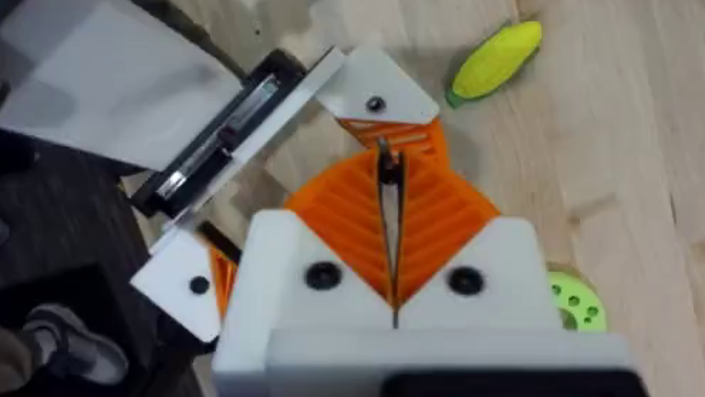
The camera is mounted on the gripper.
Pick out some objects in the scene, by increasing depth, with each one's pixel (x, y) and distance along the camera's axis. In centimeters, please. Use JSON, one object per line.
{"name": "yellow toy corn", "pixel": [503, 54], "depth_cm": 40.2}
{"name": "green disc with holes", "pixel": [580, 309], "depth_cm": 44.2}

